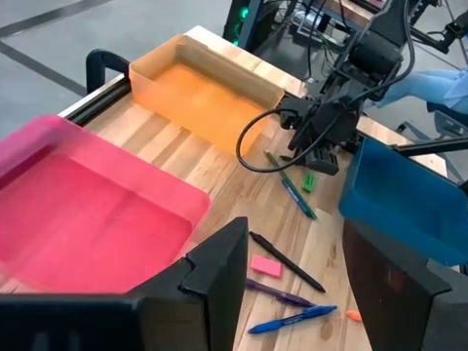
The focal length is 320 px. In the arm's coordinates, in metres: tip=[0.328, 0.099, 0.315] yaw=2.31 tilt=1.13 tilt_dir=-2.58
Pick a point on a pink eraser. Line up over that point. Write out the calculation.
Pink eraser: pixel (266, 266)
Where the gripper would land: below the image
Error right in the image ≈ 0.099 m
Error up in the image ≈ 0.164 m
Image right, in the arm's axes = (cos(yaw), sin(yaw)) = (cos(2.31), sin(2.31)) = (-0.674, 0.739)
Image up, in the arm's axes = (-sin(yaw), cos(yaw)) = (-0.739, -0.674)
Move = error right * image right + error up * image up = 0.099 * (-0.674, 0.739) + 0.164 * (-0.739, -0.674) = (-0.188, -0.037) m
Target = tip + move = (0.328, 0.099) + (-0.188, -0.037) = (0.140, 0.062) m
Length of the move = sqrt((-0.188)^2 + (-0.037)^2) = 0.192 m
Already lined up (within 0.02 m)? 0.192 >= 0.02, so no
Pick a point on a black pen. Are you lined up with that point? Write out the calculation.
Black pen: pixel (257, 238)
Where the gripper would land: below the image
Error right in the image ≈ 0.084 m
Error up in the image ≈ 0.208 m
Image right, in the arm's axes = (cos(yaw), sin(yaw)) = (cos(2.31), sin(2.31)) = (-0.674, 0.739)
Image up, in the arm's axes = (-sin(yaw), cos(yaw)) = (-0.739, -0.674)
Move = error right * image right + error up * image up = 0.084 * (-0.674, 0.739) + 0.208 * (-0.739, -0.674) = (-0.210, -0.078) m
Target = tip + move = (0.328, 0.099) + (-0.210, -0.078) = (0.118, 0.021) m
Length of the move = sqrt((-0.210)^2 + (-0.078)^2) = 0.224 m
Lined up (within 0.02 m)? 0.224 >= 0.02, so no
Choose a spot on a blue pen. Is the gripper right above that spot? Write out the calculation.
Blue pen: pixel (316, 311)
Where the gripper would land: below the image
Error right in the image ≈ 0.176 m
Error up in the image ≈ 0.107 m
Image right, in the arm's axes = (cos(yaw), sin(yaw)) = (cos(2.31), sin(2.31)) = (-0.674, 0.739)
Image up, in the arm's axes = (-sin(yaw), cos(yaw)) = (-0.739, -0.674)
Move = error right * image right + error up * image up = 0.176 * (-0.674, 0.739) + 0.107 * (-0.739, -0.674) = (-0.198, 0.058) m
Target = tip + move = (0.328, 0.099) + (-0.198, 0.058) = (0.130, 0.157) m
Length of the move = sqrt((-0.198)^2 + 0.058^2) = 0.206 m
Lined up (within 0.02 m)? 0.206 >= 0.02, so no
